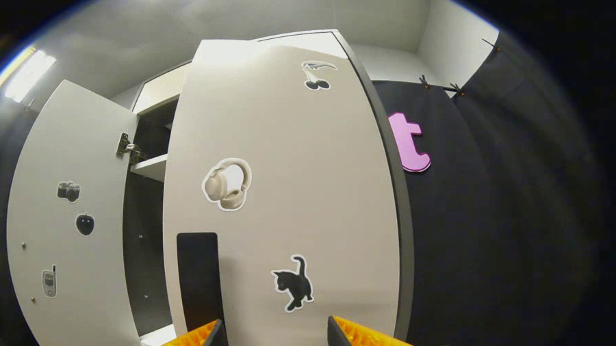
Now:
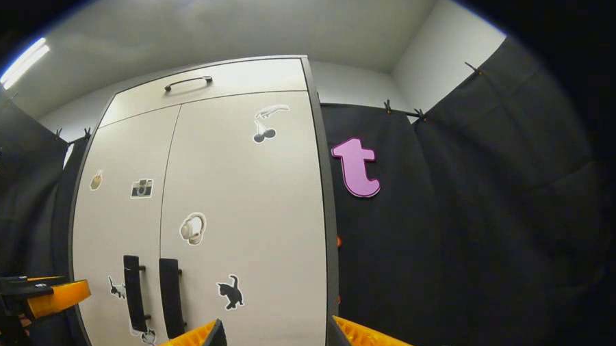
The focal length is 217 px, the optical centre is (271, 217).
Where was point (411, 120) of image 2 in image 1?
[450, 95]
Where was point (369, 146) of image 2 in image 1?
[414, 120]
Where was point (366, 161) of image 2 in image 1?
[413, 135]
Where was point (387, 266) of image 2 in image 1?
[447, 248]
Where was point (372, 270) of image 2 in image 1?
[432, 253]
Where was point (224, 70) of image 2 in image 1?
[254, 44]
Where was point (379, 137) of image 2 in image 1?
[422, 111]
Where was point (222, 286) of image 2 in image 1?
[282, 275]
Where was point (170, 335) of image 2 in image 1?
hidden
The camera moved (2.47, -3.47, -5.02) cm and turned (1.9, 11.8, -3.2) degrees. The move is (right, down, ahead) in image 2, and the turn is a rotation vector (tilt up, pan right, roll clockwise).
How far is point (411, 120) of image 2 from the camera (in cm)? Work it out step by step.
Same point in image 1: (450, 95)
Lens distortion: too large to triangulate
Depth ≈ 75.6 cm
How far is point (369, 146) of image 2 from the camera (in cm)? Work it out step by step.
Same point in image 1: (414, 120)
Lens distortion: too large to triangulate
Depth ≈ 71.6 cm
